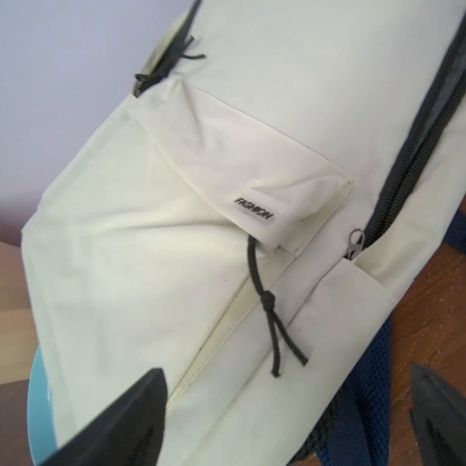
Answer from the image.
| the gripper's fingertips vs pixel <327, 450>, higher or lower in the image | higher |
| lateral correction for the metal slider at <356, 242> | 5.0 centimeters right |
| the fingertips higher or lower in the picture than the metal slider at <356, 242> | lower |
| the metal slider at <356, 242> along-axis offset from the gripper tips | 7.6 centimeters |
